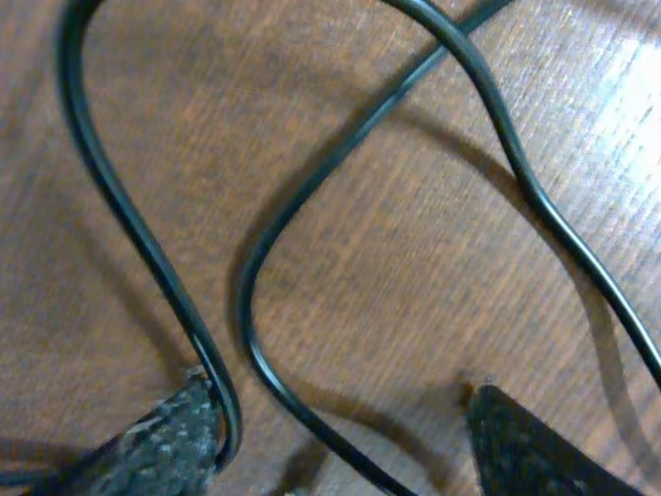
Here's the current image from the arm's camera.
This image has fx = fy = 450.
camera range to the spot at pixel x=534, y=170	3.6 inches
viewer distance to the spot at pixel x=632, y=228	3.6 inches
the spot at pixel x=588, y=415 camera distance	3.8 inches
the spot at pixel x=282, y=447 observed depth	4.1 inches
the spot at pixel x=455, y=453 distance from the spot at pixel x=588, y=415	1.2 inches
